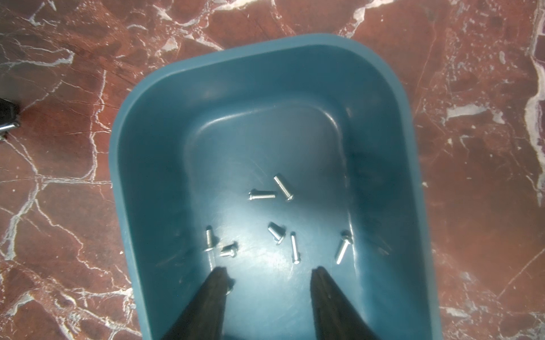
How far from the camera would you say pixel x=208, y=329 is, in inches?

Approximately 2.7 inches.

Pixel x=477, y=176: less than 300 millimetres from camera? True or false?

true

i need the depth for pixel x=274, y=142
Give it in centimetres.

The depth is 16.6 centimetres.

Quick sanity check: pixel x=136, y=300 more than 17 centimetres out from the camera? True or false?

false

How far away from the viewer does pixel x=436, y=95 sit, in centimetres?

The depth is 16.5 centimetres.

